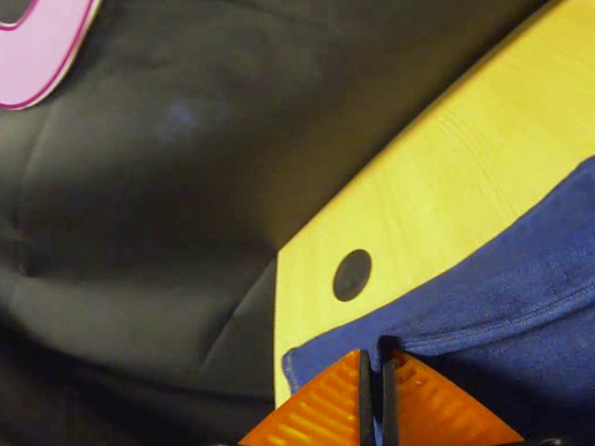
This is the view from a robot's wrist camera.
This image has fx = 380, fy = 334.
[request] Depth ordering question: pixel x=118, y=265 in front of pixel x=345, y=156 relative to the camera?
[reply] No
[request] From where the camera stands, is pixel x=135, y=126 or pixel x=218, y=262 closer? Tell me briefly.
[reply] The closer one is pixel x=135, y=126.
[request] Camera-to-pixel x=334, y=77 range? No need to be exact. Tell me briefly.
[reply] 31 centimetres.
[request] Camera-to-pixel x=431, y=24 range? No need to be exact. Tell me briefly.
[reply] Maybe 27 centimetres.
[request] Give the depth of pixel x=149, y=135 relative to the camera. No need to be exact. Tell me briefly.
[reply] Pixel x=149, y=135 sits about 35 centimetres away.
